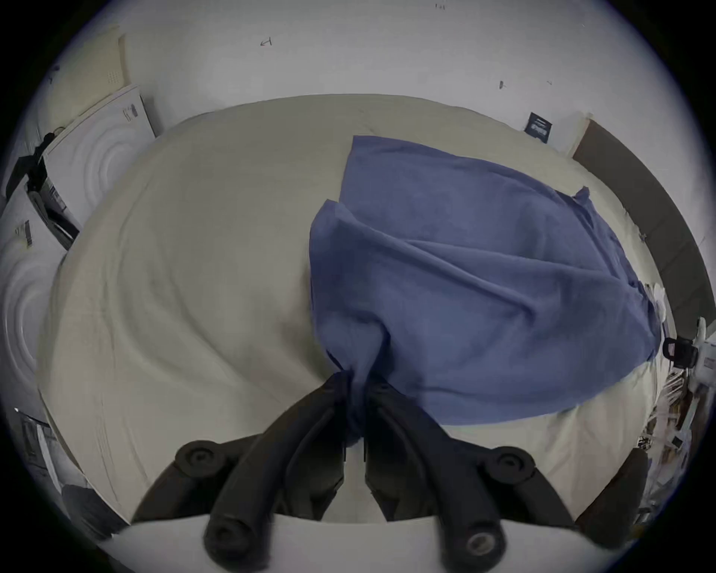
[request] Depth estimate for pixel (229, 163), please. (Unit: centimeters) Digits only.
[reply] 24.0
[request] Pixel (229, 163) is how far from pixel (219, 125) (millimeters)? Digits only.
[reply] 357
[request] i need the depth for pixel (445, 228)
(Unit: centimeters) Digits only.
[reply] 22.1
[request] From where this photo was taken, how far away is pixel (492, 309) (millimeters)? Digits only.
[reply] 195
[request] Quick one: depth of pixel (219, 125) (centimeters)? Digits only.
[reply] 38.3
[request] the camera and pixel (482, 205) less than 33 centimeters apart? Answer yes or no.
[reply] Yes
